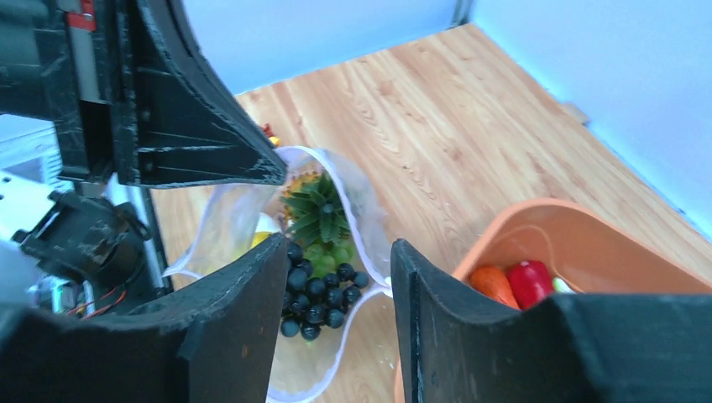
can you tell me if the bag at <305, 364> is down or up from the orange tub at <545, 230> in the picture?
Down
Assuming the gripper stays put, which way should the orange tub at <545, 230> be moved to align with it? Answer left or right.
Left
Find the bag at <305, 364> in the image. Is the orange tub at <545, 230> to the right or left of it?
Right
